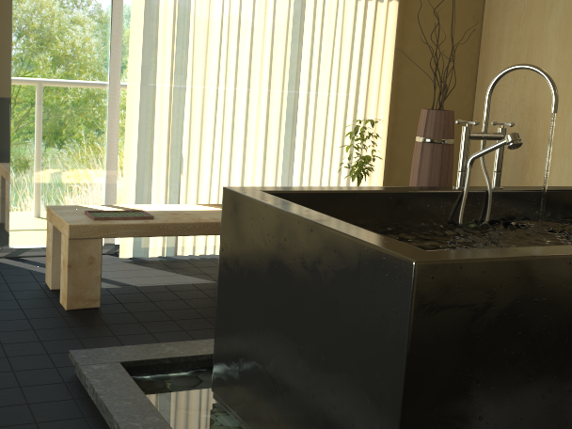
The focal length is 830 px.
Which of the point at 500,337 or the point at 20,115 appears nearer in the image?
the point at 500,337

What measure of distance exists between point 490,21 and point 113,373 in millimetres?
3846

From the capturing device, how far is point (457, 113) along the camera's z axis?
5723 mm

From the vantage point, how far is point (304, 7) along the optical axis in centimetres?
502

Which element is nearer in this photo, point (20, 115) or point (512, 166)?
point (20, 115)

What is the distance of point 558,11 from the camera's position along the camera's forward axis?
200 inches

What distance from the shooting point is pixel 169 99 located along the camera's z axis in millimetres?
4740

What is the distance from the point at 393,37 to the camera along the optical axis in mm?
5344

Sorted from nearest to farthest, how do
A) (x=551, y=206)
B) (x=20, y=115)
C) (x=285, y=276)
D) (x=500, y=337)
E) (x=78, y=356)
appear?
(x=500, y=337), (x=285, y=276), (x=78, y=356), (x=551, y=206), (x=20, y=115)

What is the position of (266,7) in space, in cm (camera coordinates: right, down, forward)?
(-12, -122, 491)

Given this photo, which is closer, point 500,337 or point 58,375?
point 500,337

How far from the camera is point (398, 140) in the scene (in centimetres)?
555

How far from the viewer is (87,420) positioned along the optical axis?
2633 millimetres

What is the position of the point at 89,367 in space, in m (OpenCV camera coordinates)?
(-0.68, 0.53, 2.86)

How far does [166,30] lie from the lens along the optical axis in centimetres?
466

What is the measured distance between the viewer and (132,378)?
2793 millimetres

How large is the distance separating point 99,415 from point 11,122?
241 cm

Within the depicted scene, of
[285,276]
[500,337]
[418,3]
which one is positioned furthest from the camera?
[418,3]

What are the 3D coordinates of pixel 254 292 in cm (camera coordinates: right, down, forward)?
(-10, 23, 251)

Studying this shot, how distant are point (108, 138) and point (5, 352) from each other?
1.93m

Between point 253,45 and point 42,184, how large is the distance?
4.83ft

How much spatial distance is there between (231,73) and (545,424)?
328 centimetres

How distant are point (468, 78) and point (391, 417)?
165 inches
